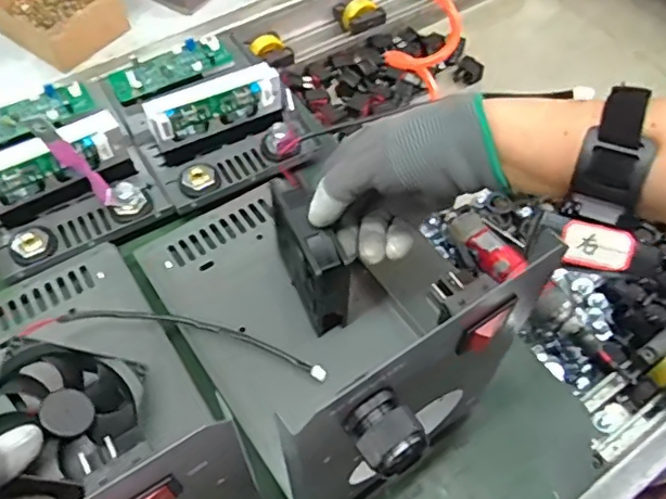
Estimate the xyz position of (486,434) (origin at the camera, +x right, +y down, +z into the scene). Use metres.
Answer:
(0.114, 0.138, 0.452)

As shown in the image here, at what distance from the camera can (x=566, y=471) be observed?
1.433ft

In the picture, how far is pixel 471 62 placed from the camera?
2.569 feet

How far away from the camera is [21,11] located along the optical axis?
2.324 ft

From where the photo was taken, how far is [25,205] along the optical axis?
1.764 ft

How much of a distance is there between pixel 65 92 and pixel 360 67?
0.345 meters

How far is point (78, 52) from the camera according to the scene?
2.183 ft

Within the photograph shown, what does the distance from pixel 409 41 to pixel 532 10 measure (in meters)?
0.225

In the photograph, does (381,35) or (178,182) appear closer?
(178,182)

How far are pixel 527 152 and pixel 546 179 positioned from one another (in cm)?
2.0

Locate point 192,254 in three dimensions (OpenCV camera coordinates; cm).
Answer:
(-12.0, 0.4, 51.6)

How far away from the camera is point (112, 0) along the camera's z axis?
0.681 metres

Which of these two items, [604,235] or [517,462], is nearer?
[604,235]

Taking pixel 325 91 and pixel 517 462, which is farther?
pixel 325 91

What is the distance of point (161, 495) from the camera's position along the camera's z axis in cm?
23.7

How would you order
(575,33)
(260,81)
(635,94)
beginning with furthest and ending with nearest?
(575,33), (260,81), (635,94)

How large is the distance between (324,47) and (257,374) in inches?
19.33

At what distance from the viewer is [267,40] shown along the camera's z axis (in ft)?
2.424

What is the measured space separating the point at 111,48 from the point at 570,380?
0.593 m

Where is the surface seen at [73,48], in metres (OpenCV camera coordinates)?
(-0.283, -0.219, 0.660)

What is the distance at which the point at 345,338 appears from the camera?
0.472 meters

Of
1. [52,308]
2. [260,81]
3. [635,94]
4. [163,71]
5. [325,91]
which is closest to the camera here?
[635,94]

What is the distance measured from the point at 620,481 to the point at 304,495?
22.9cm
